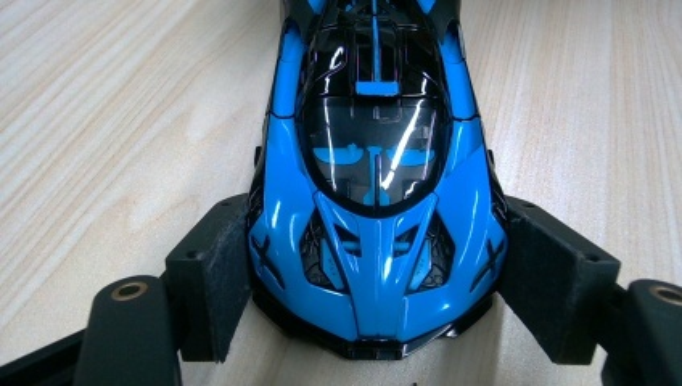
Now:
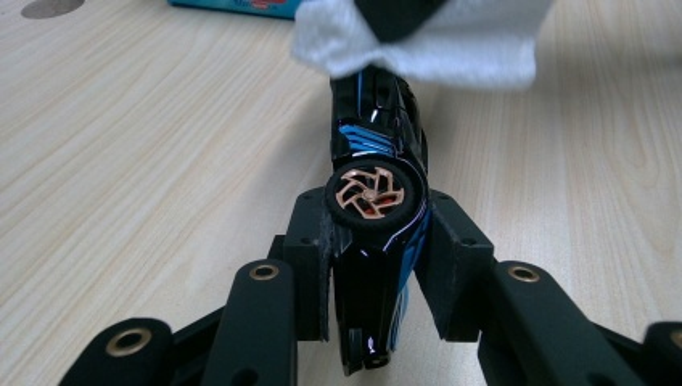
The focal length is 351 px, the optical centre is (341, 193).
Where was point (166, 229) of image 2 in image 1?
[161, 81]
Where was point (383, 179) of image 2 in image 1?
moved
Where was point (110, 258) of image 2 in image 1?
[100, 108]
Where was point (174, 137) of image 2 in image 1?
out of view
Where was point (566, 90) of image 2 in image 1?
out of view
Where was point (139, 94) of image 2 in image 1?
out of view
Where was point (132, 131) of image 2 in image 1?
out of view
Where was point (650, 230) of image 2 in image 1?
out of view
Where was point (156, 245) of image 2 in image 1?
[152, 97]
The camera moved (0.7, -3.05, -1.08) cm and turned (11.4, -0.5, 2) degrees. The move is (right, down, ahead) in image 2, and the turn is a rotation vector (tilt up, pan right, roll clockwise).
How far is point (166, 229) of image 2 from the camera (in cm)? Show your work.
In image 1: (161, 81)
Lens distortion: small
Corrected for the turn = (161, 81) rotated by (-11.4, 0.5, -2) degrees = (169, 160)
Shift in y = 160 − 229 = -69 px
Pixels from centre = 160 − 193 = -33 px
Depth = (focal length × move down − pixels from centre × move ahead) ÷ shift = (351 × (-3.05) − (-33) × (-1.08)) ÷ (-69) = (-1070.55 − 35.64) ÷ (-69) = -1106.19 ÷ (-69) = 16.0 cm
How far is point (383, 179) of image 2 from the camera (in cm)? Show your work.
In image 1: it moved, so can't triangulate
Depth ≈ 8.0 cm
